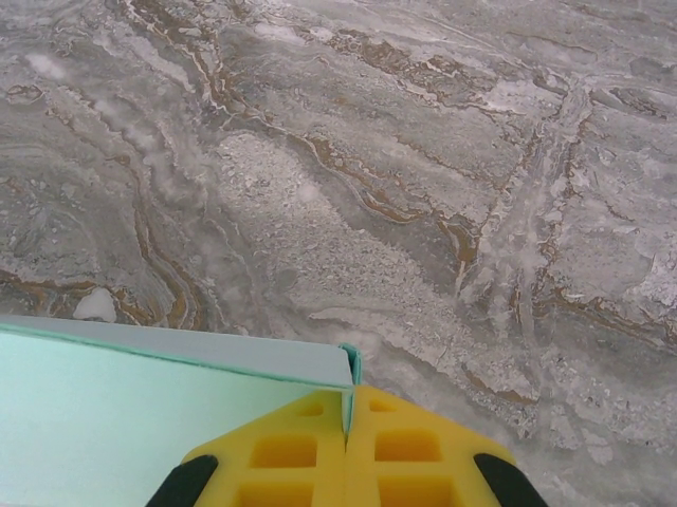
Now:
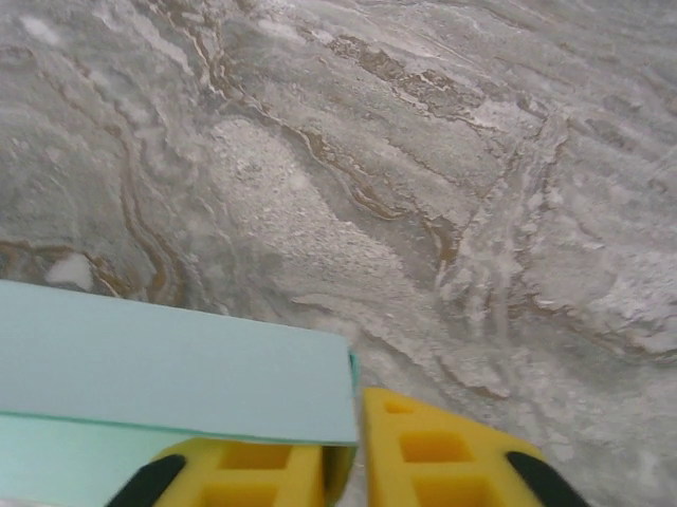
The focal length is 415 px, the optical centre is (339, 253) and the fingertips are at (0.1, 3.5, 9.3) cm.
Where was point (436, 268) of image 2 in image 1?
[455, 270]
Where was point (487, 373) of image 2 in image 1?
[514, 376]
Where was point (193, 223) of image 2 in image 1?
[206, 246]
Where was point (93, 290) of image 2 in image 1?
[117, 322]
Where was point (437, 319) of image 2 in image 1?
[459, 324]
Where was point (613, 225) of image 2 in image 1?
[646, 204]
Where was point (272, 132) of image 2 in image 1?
[277, 143]
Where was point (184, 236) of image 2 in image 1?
[199, 260]
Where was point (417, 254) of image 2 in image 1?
[434, 256]
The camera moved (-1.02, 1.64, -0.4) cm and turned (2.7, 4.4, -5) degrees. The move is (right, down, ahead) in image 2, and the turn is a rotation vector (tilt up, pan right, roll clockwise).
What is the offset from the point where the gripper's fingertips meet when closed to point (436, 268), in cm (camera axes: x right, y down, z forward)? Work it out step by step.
In image 1: (455, 270)
Lens distortion: small
Without the rotation = (455, 270) rotated by (-2.7, -4.4, 5) degrees = (419, 298)
Shift in y = 298 − 268 = 30 px
Pixels from centre = 298 − 253 = 45 px
Depth = (focal length × move down − pixels from centre × move ahead) / shift = (415 × 1.64 − 45 × (-0.4)) / 30 = (680.6 − (-18)) / 30 = 698.6 / 30 = 23.3 cm
Right of the camera = (x − centre x) × depth / focal length = (436 − 339) × 23.3 / 415 = 5.4 cm
Down from the camera = (y − centre y) × depth / focal length = (268 − 253) × 23.3 / 415 = 0.8 cm
Offset = (right, down, depth) − fingertips = (5.4, 0.8, 23.3) − (0.1, 3.5, 9.3) = (5.3, -2.7, 14.0) cm
If I closed now, would that point be between the fingertips? no
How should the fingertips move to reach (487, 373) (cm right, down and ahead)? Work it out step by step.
In image 1: (514, 376)
Lens distortion: small
Without the rotation = (514, 376) rotated by (-2.7, -4.4, 5) degrees = (468, 407)
Shift in y = 407 − 373 = 34 px
Pixels from centre = 407 − 253 = 154 px
Depth = (focal length × move down − pixels from centre × move ahead) / shift = (415 × 1.64 − 154 × (-0.4)) / 34 = (680.6 − (-61.6)) / 34 = 742.2 / 34 = 21.8 cm
Right of the camera = (x − centre x) × depth / focal length = (487 − 339) × 21.8 / 415 = 7.8 cm
Down from the camera = (y − centre y) × depth / focal length = (373 − 253) × 21.8 / 415 = 6.3 cm
Offset = (right, down, depth) − fingertips = (7.8, 6.3, 21.8) − (0.1, 3.5, 9.3) = (7.7, 2.8, 12.5) cm
If I closed now, would that point be between the fingertips? no
